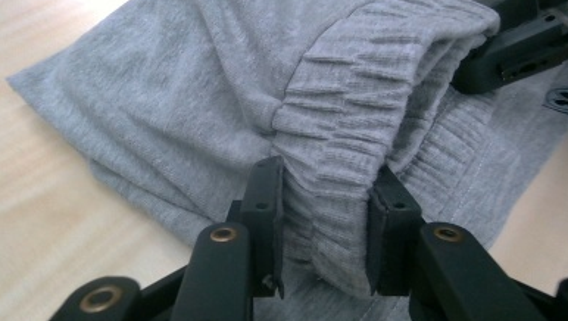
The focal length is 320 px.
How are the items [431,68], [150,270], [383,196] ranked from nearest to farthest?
[383,196] < [431,68] < [150,270]

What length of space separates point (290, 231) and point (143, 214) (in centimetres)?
5.8

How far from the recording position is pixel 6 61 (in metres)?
0.166

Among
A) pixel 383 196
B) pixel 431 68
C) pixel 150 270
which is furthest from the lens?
pixel 150 270

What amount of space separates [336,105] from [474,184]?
0.246ft

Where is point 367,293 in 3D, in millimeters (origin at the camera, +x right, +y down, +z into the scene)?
(24, 38, 90)

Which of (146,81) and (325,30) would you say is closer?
(325,30)

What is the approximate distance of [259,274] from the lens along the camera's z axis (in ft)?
0.250

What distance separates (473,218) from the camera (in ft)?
0.390

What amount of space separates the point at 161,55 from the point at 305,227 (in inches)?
3.80

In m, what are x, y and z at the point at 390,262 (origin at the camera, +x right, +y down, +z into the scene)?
(0.026, 0.025, 0.077)

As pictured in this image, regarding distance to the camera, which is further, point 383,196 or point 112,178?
point 112,178

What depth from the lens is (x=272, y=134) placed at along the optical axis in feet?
0.348

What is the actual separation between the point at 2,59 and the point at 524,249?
266 mm

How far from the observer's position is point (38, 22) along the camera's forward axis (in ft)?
0.591

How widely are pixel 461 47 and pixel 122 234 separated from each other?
0.469 feet

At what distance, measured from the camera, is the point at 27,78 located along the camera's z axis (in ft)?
0.491

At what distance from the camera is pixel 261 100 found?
4.04 inches

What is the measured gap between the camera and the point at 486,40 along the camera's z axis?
13.3 centimetres

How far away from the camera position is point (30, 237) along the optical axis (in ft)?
0.408

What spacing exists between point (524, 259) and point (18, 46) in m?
0.266

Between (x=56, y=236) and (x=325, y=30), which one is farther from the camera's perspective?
(x=56, y=236)

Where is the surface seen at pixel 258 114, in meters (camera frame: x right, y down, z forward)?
(-0.008, -0.015, 0.103)
